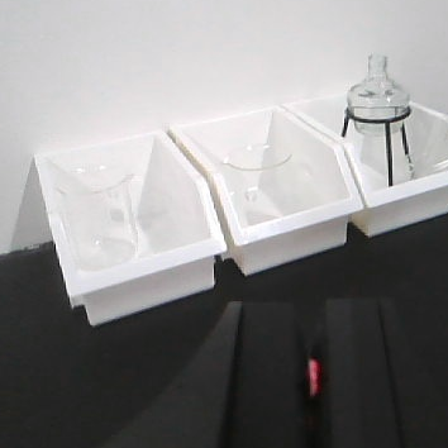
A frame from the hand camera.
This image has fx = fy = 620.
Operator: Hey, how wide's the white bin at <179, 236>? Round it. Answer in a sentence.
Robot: The estimated width of the white bin at <179, 236> is 15 cm.
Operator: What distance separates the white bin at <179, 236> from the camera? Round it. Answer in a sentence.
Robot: The white bin at <179, 236> is at a depth of 69 cm.
